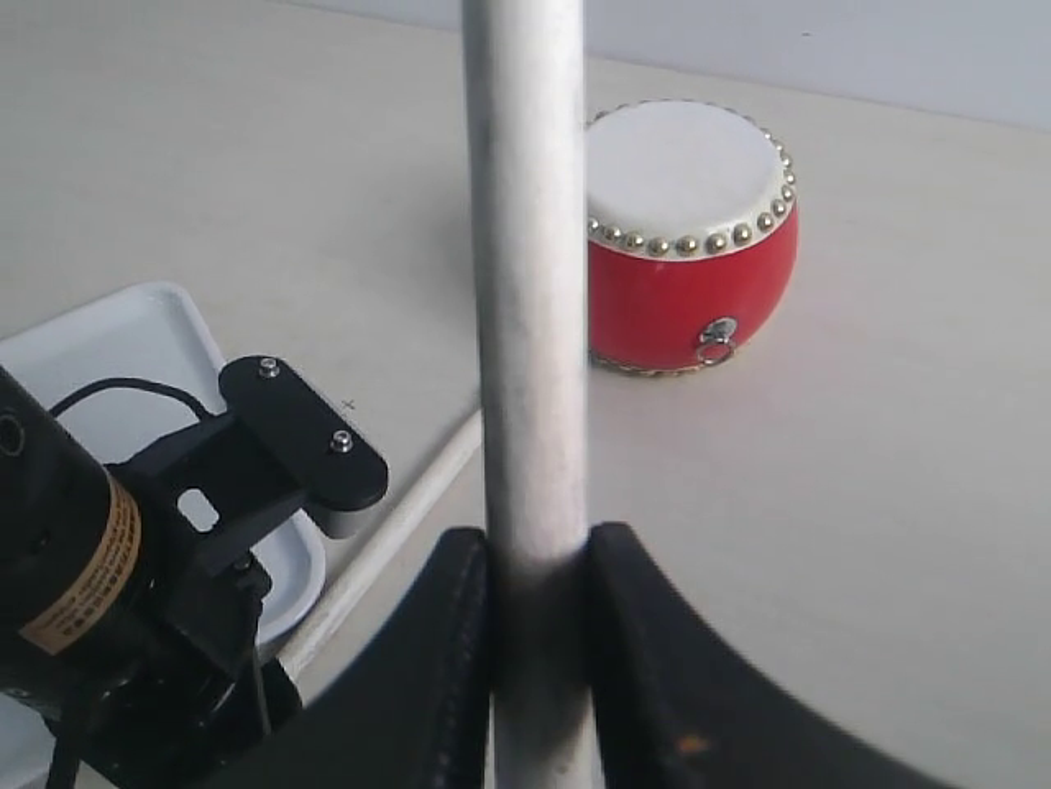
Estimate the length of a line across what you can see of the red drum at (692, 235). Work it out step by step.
Actual size ~ 14.1 cm
Opposite edges: (690, 102), (695, 366)
Size in the image = sqrt((695 - 690)**2 + (366 - 102)**2) = 264 px
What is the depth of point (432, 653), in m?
0.083
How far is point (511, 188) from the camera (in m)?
0.089
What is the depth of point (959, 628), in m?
0.356
